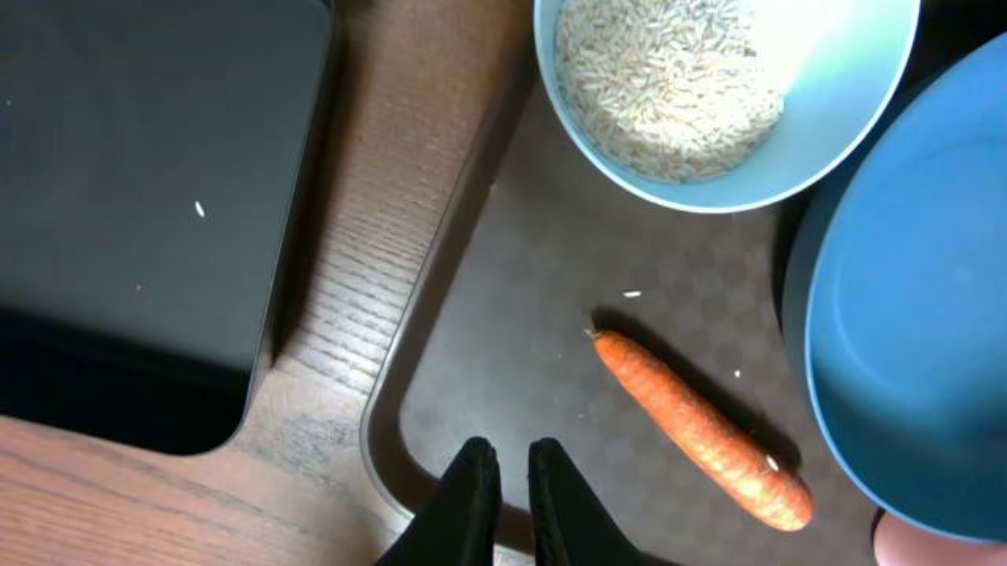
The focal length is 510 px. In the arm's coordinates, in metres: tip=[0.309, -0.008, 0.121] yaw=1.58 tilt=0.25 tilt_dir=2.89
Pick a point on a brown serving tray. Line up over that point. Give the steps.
Brown serving tray: at (504, 299)
Going straight down, the gripper lands at: (486, 299)
Error right in the picture ~ 0.008 m
Error up in the picture ~ 0.000 m
Picture right, in the arm's axes = (cos(yaw), sin(yaw)) = (cos(1.58), sin(1.58)) = (-0.009, 1.000)
Picture up, in the arm's axes = (-sin(yaw), cos(yaw)) = (-1.000, -0.009)
Move = error right * picture right + error up * picture up = 0.008 * (-0.009, 1.000) + 0.000 * (-1.000, -0.009) = (0.000, 0.008) m
Goal = tip + move = (0.309, -0.008) + (0.000, 0.008) = (0.309, 0.000) m
Distance to move = sqrt(0.000**2 + 0.008**2) = 0.008 m
Lined up before the move (within 0.02 m)? 0.008 < 0.02, so yes
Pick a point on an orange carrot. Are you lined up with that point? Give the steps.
Orange carrot: at (700, 428)
Going straight down, the gripper lands at: (486, 299)
Error right in the picture ~ 0.090 m
Error up in the picture ~ -0.051 m
Picture right, in the arm's axes = (cos(yaw), sin(yaw)) = (cos(1.58), sin(1.58)) = (-0.009, 1.000)
Picture up, in the arm's axes = (-sin(yaw), cos(yaw)) = (-1.000, -0.009)
Move = error right * picture right + error up * picture up = 0.090 * (-0.009, 1.000) + (-0.051) * (-1.000, -0.009) = (0.050, 0.090) m
Goal = tip + move = (0.309, -0.008) + (0.050, 0.090) = (0.359, 0.082) m
Distance to move = sqrt(0.050**2 + 0.090**2) = 0.103 m
Lined up (within 0.02 m)? 0.103 >= 0.02, so no
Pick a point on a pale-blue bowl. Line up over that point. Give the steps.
Pale-blue bowl: at (834, 95)
Going straight down, the gripper lands at: (486, 299)
Error right in the picture ~ 0.121 m
Error up in the picture ~ 0.082 m
Picture right, in the arm's axes = (cos(yaw), sin(yaw)) = (cos(1.58), sin(1.58)) = (-0.009, 1.000)
Picture up, in the arm's axes = (-sin(yaw), cos(yaw)) = (-1.000, -0.009)
Move = error right * picture right + error up * picture up = 0.121 * (-0.009, 1.000) + 0.082 * (-1.000, -0.009) = (-0.083, 0.120) m
Goal = tip + move = (0.309, -0.008) + (-0.083, 0.120) = (0.226, 0.112) m
Distance to move = sqrt((-0.083)**2 + 0.120**2) = 0.146 m
Lined up before the move (within 0.02 m)? 0.146 >= 0.02, so no
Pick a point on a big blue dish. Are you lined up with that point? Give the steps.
Big blue dish: at (929, 316)
Going straight down, the gripper lands at: (486, 299)
Error right in the picture ~ 0.201 m
Error up in the picture ~ -0.008 m
Picture right, in the arm's axes = (cos(yaw), sin(yaw)) = (cos(1.58), sin(1.58)) = (-0.009, 1.000)
Picture up, in the arm's axes = (-sin(yaw), cos(yaw)) = (-1.000, -0.009)
Move = error right * picture right + error up * picture up = 0.201 * (-0.009, 1.000) + (-0.008) * (-1.000, -0.009) = (0.006, 0.201) m
Goal = tip + move = (0.309, -0.008) + (0.006, 0.201) = (0.315, 0.193) m
Distance to move = sqrt(0.006**2 + 0.201**2) = 0.201 m
Lined up (within 0.02 m)? 0.201 >= 0.02, so no
